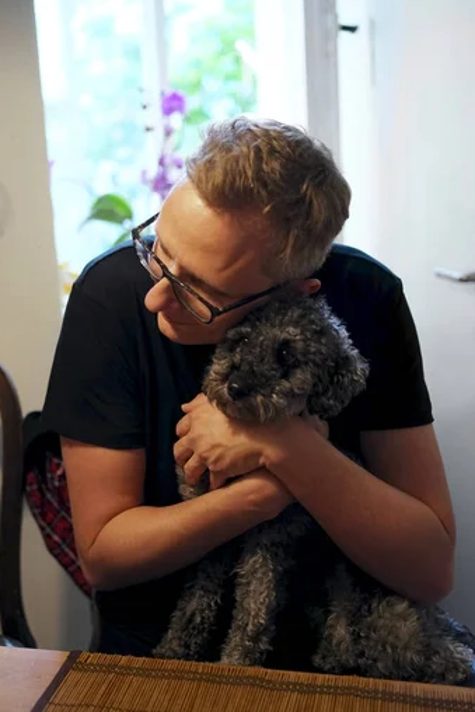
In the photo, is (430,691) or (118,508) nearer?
(430,691)

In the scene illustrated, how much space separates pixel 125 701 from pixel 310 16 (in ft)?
6.05

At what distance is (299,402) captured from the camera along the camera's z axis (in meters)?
0.99

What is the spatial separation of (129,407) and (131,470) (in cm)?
9

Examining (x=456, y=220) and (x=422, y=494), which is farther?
(x=456, y=220)

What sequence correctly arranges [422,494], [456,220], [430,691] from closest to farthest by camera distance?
[430,691]
[422,494]
[456,220]

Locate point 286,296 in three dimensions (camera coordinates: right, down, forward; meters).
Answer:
(0.06, -0.08, 1.02)

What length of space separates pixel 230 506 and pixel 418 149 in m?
1.15

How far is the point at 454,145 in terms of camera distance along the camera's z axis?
167cm

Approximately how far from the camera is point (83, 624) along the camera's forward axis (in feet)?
6.18

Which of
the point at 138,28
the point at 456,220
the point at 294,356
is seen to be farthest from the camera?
the point at 138,28

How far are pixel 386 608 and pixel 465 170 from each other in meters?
0.96

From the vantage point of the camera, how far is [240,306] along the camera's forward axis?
3.31 ft

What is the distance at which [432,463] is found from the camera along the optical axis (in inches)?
45.2

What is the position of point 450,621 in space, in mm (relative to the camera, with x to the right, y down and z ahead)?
(290, 361, 1114)

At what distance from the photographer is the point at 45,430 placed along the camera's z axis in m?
1.23

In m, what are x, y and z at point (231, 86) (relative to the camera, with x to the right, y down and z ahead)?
(-0.02, -0.78, 2.32)

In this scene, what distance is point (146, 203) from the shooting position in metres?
2.25

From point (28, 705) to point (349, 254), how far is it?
2.39 ft

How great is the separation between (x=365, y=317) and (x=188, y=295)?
28cm

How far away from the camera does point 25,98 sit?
5.35 feet

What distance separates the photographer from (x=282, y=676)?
2.62 ft
